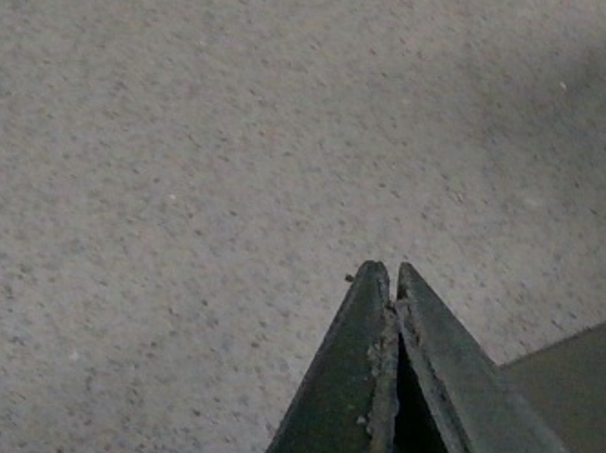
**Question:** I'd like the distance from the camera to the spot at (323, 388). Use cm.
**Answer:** 7.5 centimeters

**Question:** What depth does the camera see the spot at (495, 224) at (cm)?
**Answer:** 35.7 centimeters

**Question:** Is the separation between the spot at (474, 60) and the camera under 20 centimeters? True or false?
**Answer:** False

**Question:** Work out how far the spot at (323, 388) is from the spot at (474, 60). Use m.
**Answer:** 0.366 meters

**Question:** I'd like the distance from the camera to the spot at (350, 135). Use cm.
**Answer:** 37.4 centimeters

